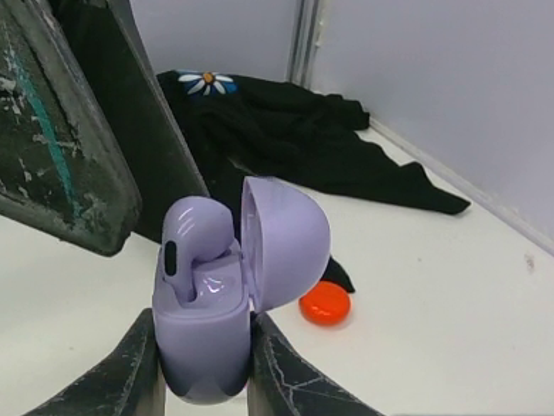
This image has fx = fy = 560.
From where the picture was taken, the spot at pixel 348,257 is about 61.3 centimetres away.
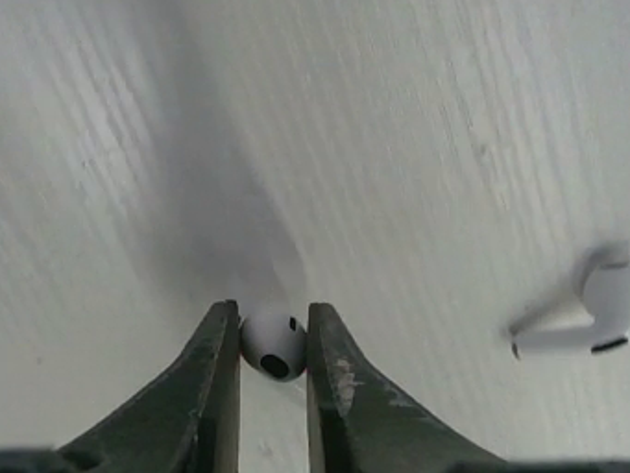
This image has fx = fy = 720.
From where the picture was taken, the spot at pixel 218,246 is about 15.0 centimetres away.
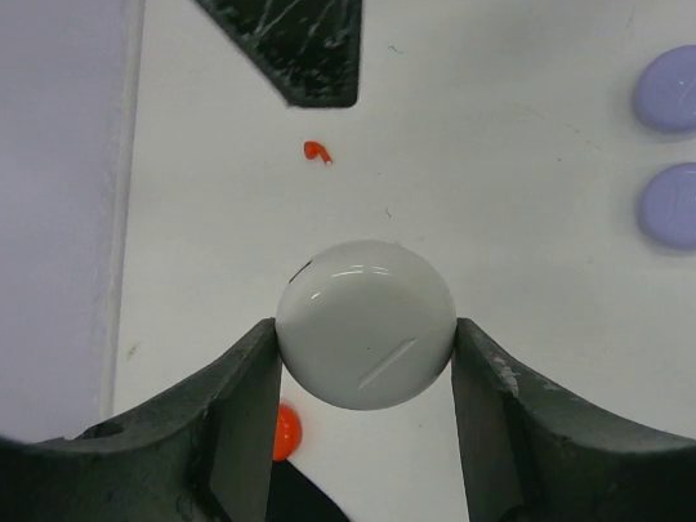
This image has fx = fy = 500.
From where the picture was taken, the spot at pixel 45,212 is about 58.0 centimetres away.
